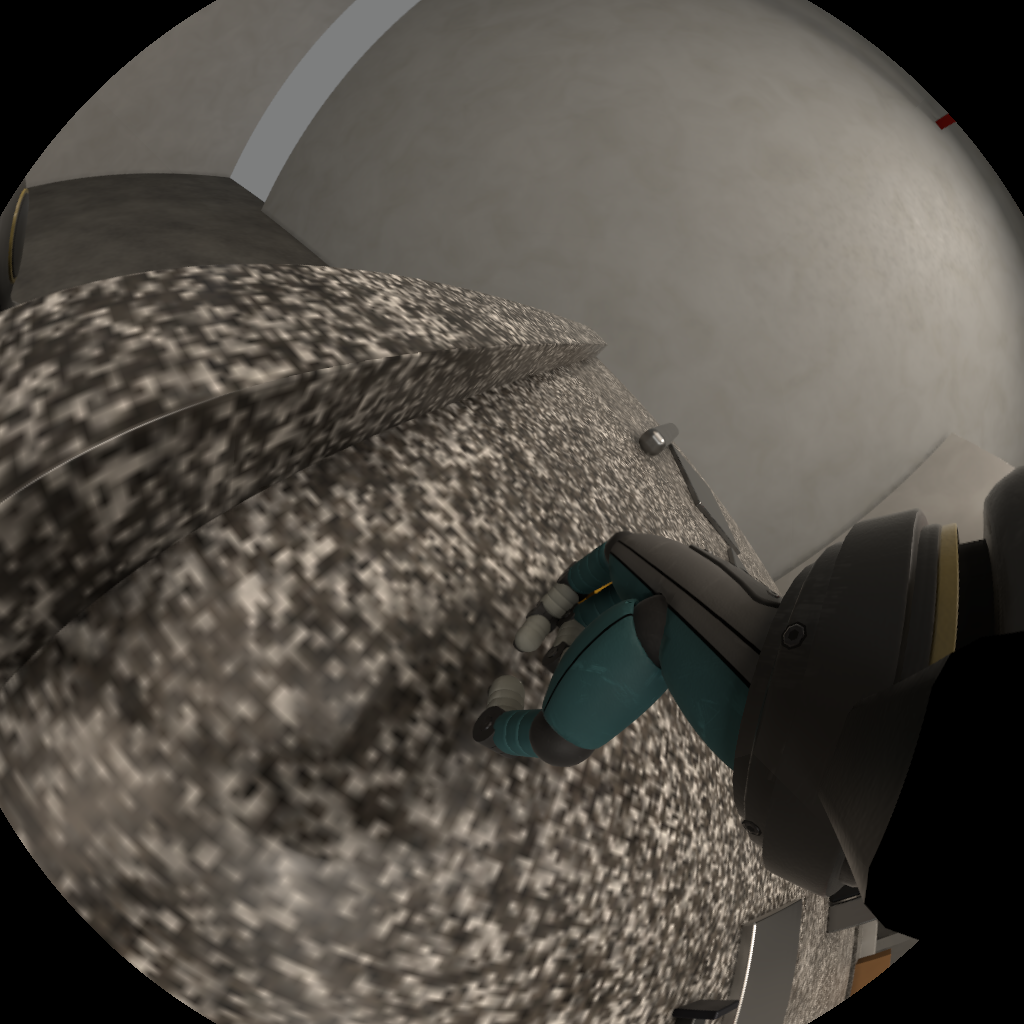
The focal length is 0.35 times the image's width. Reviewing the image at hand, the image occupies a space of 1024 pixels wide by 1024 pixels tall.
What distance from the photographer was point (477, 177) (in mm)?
1587

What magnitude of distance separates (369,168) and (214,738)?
3.330 meters

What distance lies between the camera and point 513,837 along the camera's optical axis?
10.2 cm

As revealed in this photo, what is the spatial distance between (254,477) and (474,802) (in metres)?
0.151

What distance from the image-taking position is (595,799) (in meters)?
0.136

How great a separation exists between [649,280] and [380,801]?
226.0cm

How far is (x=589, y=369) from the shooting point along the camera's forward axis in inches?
32.47

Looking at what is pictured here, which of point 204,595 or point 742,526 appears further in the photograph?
point 742,526

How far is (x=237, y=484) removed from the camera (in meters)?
0.104

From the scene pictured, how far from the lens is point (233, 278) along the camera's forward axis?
93mm

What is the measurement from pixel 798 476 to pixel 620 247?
5.903 feet

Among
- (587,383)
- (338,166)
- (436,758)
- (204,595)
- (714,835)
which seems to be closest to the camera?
(204,595)

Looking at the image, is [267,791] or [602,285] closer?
[267,791]

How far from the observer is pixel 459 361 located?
0.670ft

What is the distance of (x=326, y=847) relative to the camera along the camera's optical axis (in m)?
0.064

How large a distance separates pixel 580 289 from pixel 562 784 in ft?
7.319

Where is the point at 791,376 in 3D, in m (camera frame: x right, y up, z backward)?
(1.667, 0.808, -1.559)

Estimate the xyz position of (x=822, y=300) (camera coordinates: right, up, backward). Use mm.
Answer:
(1833, 1249, -1261)

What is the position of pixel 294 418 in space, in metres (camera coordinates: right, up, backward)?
(-0.078, 0.034, -0.109)

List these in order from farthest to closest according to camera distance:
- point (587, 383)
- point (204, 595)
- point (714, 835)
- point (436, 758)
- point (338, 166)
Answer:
point (338, 166), point (587, 383), point (714, 835), point (436, 758), point (204, 595)

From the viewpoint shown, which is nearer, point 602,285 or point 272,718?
point 272,718

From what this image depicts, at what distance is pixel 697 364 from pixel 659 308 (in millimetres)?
393

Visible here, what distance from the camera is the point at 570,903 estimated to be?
87 mm
